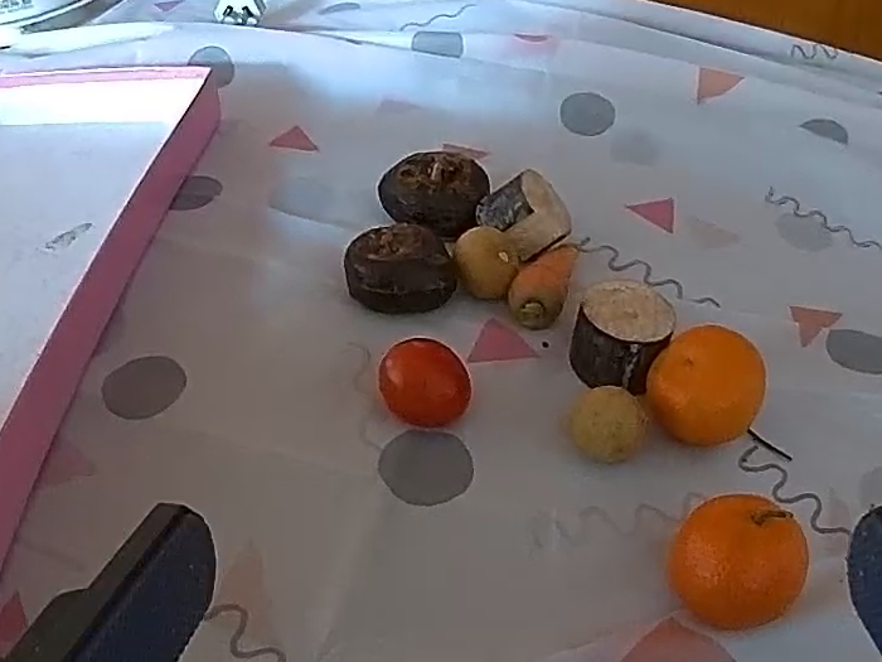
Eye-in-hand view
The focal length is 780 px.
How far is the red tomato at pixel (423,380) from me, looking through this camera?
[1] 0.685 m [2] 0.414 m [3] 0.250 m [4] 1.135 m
3

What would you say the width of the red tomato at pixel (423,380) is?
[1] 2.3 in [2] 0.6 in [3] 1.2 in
3

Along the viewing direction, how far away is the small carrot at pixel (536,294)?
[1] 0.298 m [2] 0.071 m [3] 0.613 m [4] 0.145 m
1

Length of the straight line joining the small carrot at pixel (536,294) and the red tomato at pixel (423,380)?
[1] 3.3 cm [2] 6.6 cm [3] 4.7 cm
2

